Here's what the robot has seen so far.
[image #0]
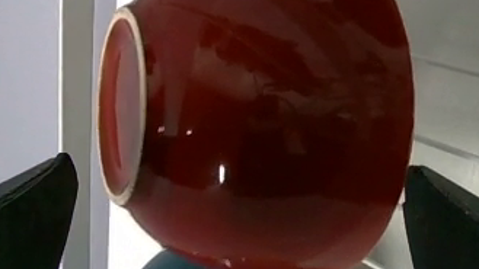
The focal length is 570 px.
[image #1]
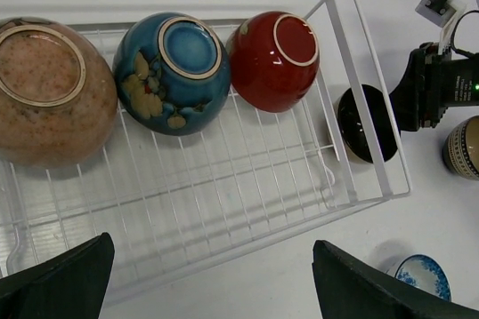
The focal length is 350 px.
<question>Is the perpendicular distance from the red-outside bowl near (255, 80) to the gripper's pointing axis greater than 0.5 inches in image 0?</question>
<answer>yes</answer>
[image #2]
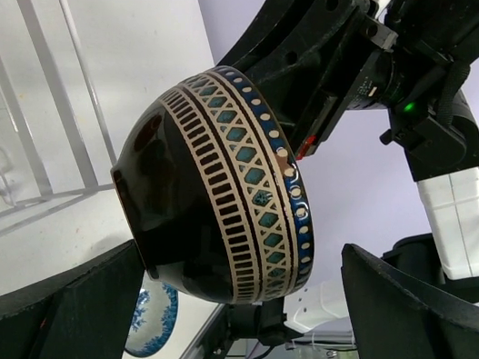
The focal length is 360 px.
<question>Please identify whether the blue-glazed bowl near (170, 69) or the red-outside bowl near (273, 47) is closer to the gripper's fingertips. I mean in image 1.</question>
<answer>blue-glazed bowl</answer>
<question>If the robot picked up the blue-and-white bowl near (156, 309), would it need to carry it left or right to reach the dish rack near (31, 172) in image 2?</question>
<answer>left</answer>
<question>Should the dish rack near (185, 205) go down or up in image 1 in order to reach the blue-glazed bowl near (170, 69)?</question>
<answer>up</answer>
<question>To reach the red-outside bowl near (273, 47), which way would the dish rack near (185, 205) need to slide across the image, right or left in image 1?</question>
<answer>right</answer>
